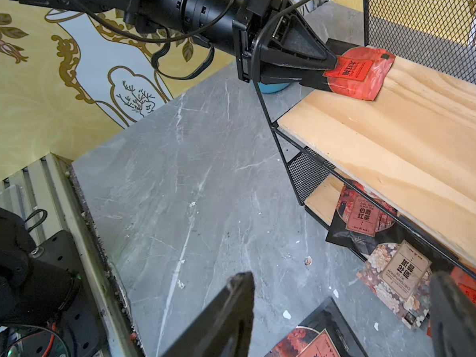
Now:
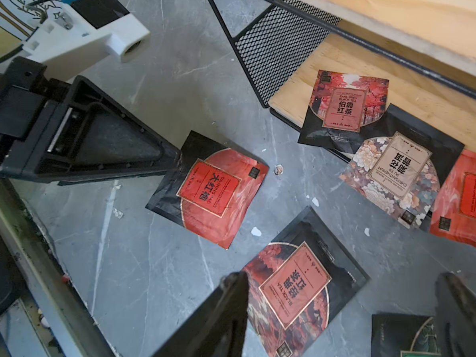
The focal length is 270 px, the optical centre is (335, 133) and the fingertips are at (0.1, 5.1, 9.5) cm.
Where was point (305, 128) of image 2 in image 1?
[332, 228]
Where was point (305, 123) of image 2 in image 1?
[332, 223]
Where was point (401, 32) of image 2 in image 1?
[398, 206]
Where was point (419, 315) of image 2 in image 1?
out of view
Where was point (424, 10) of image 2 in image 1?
[413, 192]
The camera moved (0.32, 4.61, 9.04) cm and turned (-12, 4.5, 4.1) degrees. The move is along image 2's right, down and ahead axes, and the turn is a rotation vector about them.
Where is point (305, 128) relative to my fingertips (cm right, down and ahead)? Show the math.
Same point in image 1: (332, 228)
Lens distortion: small, but non-square pixels can throw off triangulation
Depth ≈ 27.6 cm
Right of the camera = (x - centre x) × depth / focal length = (305 - 335) × 27.6 / 270 = -3.1 cm
Down from the camera = (y - centre y) × depth / focal length = (128 - 133) × 27.6 / 270 = -0.5 cm
From the fingertips = (right, down, depth) - fingertips = (-3.1, -0.5, 27.6) - (0.1, 5.1, 9.5) = (-3.2, -5.6, 18.1) cm
Between the fingers? no
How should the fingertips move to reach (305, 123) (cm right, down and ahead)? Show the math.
Same point in image 1: (332, 223)
Lens distortion: small, but non-square pixels can throw off triangulation
Depth ≈ 27.8 cm
Right of the camera = (x - centre x) × depth / focal length = (305 - 335) × 27.8 / 270 = -3.1 cm
Down from the camera = (y - centre y) × depth / focal length = (123 - 133) × 27.8 / 270 = -1.0 cm
From the fingertips = (right, down, depth) - fingertips = (-3.1, -1.0, 27.8) - (0.1, 5.1, 9.5) = (-3.2, -6.1, 18.3) cm
Between the fingers? no
